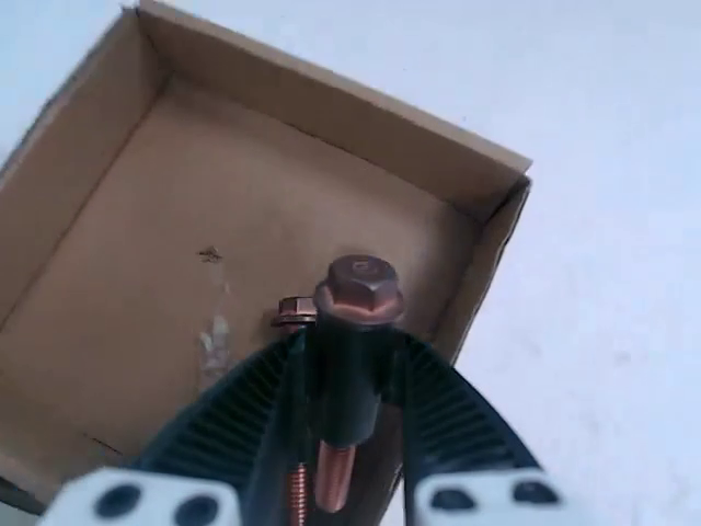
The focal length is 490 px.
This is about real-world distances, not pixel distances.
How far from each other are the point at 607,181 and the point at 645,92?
0.05 m

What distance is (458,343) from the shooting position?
152mm

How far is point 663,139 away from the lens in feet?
0.69

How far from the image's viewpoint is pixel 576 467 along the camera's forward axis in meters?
0.18

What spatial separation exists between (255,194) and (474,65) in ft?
0.37

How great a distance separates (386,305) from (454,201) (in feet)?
0.31

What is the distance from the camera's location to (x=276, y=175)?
0.674ft

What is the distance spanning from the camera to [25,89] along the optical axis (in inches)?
8.64

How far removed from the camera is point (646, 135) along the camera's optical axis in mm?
212

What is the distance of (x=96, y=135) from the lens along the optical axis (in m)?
0.20

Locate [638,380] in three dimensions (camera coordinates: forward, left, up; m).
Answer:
(0.184, -0.103, -0.043)

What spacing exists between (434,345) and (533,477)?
10.2 centimetres

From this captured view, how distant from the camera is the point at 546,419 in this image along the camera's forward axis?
0.592 ft

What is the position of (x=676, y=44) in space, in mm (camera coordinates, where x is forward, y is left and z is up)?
(225, -144, 100)

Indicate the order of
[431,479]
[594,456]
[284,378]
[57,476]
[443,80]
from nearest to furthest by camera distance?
1. [431,479]
2. [284,378]
3. [57,476]
4. [594,456]
5. [443,80]

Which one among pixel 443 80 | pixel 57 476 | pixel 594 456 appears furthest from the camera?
pixel 443 80

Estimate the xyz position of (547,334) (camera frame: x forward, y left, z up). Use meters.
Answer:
(0.189, -0.071, -0.027)

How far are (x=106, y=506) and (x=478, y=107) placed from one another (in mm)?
198

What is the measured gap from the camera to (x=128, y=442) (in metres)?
0.18

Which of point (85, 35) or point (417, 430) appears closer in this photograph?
point (417, 430)

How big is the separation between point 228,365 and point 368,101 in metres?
0.11

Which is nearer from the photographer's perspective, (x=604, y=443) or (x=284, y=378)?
(x=284, y=378)
